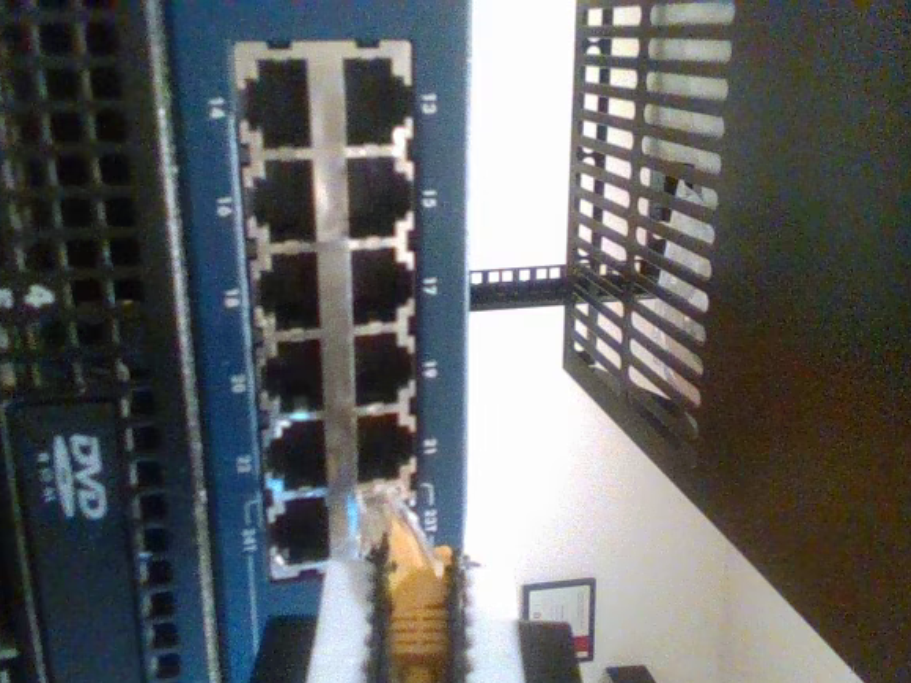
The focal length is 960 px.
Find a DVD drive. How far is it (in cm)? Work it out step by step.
Location: (73, 537)
Opposite edges: (34, 582), (132, 571)
Apparent size = √((132 − 34)² + (582 − 571)²) = 99 px
Actual size ≈ 1.4 cm
Distance from the camera = focal length × actual size ÷ apparent size = 960 × 1.4 ÷ 99 = 13.6 cm
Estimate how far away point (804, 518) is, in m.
0.345
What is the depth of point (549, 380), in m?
3.076
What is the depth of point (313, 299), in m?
0.151
